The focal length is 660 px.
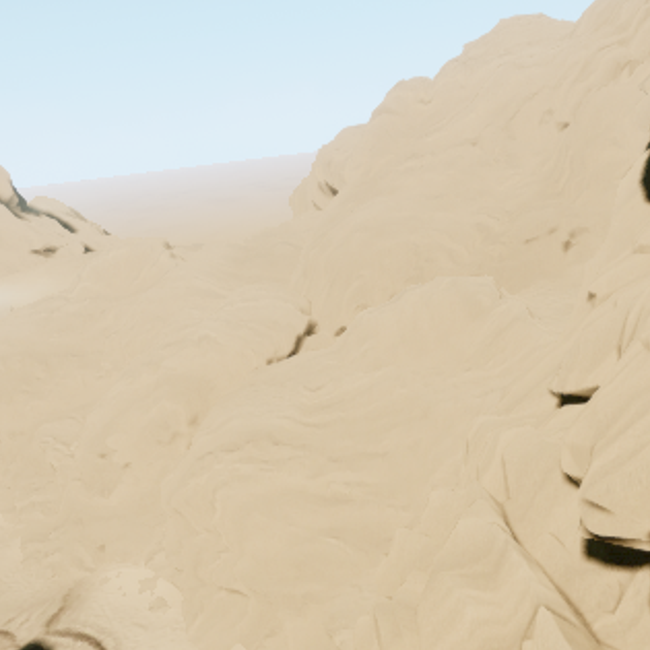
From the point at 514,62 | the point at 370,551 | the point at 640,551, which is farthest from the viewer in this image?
the point at 514,62

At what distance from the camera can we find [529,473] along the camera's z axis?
10376 millimetres

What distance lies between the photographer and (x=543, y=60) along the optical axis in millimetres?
40119

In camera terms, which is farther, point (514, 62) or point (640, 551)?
point (514, 62)

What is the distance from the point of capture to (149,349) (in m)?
41.1

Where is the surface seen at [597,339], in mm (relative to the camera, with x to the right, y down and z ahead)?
(4668, 245, 11136)

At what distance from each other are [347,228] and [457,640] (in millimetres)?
32432

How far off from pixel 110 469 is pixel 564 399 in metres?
33.2

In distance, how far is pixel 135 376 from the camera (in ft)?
129

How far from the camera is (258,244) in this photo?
51.3m

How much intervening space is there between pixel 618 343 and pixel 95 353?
41.0 metres

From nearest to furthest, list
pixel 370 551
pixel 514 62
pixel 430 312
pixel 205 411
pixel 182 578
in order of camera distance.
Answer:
1. pixel 370 551
2. pixel 430 312
3. pixel 182 578
4. pixel 205 411
5. pixel 514 62

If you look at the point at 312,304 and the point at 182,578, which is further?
the point at 312,304

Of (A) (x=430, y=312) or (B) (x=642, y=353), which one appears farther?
(A) (x=430, y=312)

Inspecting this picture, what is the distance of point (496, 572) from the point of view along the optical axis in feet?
29.7

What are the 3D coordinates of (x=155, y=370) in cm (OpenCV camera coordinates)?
(-972, 262, 3847)

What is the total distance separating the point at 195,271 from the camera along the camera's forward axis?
46.1 metres

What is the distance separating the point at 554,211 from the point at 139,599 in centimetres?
3050

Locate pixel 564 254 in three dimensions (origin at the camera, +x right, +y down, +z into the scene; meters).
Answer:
(13.40, -3.92, 36.41)

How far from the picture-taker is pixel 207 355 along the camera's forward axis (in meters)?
36.5

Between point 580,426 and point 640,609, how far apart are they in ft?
7.78

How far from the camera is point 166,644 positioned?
32.1 m

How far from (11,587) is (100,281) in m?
22.0
